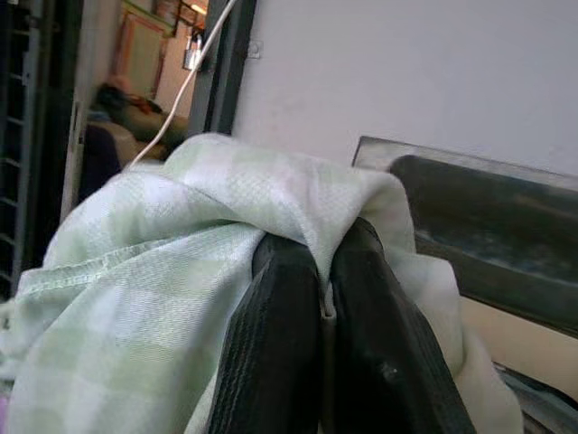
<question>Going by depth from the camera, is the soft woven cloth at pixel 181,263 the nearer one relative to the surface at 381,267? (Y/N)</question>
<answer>N</answer>
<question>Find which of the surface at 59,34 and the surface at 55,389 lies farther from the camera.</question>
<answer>the surface at 59,34</answer>
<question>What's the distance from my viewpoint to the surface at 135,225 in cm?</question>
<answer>around 10.4 cm</answer>
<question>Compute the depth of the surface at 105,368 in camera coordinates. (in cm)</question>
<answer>around 8.8 cm</answer>
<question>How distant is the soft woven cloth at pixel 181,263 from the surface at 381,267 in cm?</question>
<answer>around 5.1 cm</answer>
